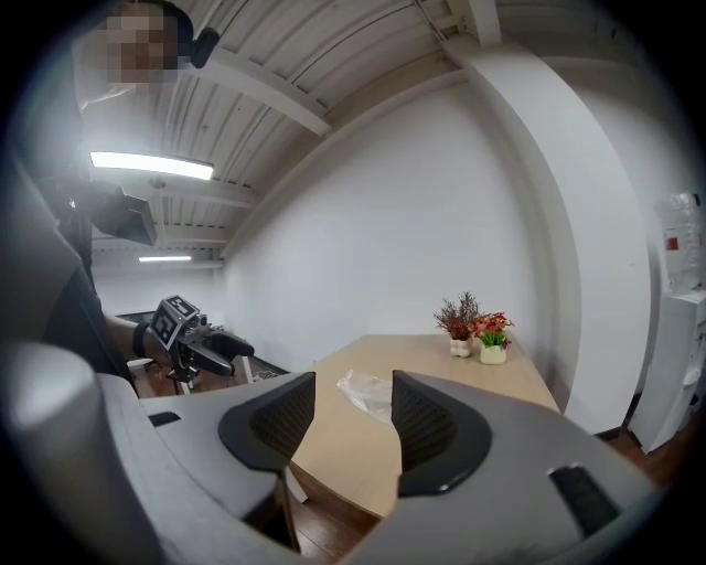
sensor-to-bag distance: 20.5 inches
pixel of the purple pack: no purple pack in view
camera-to-pixel (457, 277) distance: 38.2 inches
lens-to-pixel (430, 272) distance: 41.9 inches
